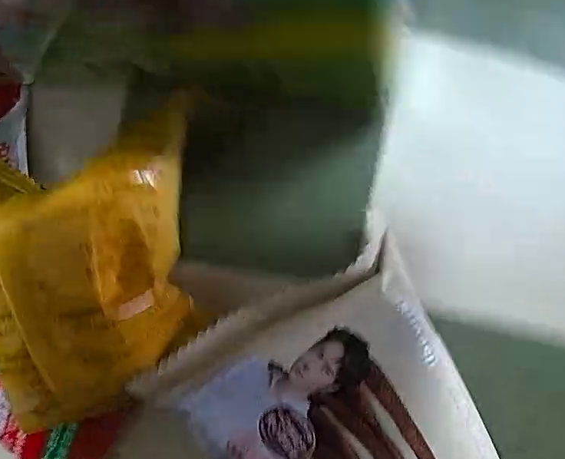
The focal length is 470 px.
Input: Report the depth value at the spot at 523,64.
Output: 0.119 m or so.
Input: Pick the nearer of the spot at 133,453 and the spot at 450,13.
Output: The spot at 450,13 sits closer.
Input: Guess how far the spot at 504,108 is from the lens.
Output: 0.120 m, roughly.
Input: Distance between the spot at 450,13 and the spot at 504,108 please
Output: About 0.033 m, straight-line.
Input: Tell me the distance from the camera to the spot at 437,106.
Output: It's 0.125 m away.
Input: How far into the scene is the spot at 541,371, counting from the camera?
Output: Around 0.118 m.
